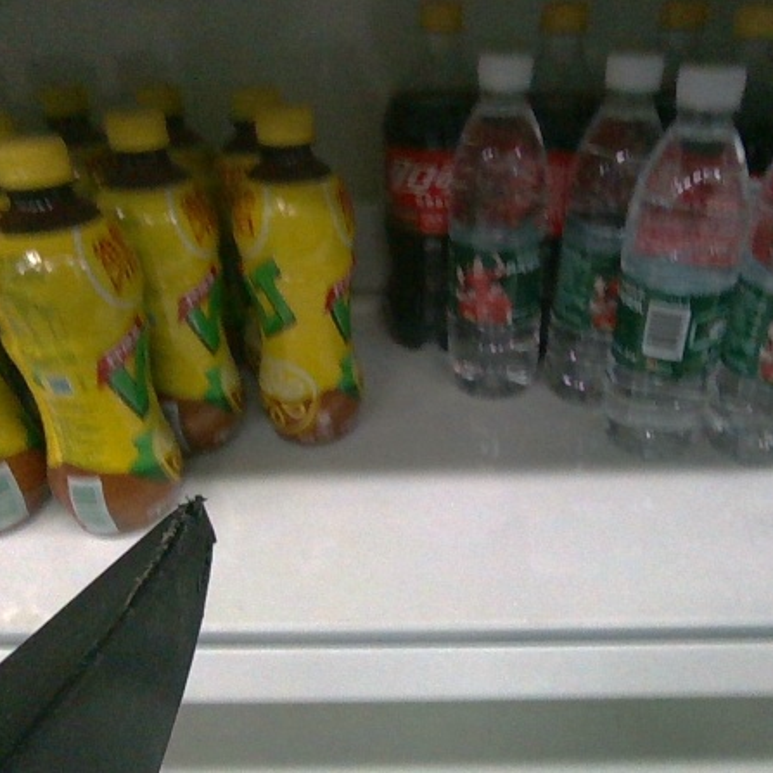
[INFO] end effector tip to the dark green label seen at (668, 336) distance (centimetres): 32
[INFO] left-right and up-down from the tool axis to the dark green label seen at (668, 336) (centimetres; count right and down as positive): [13, 11]
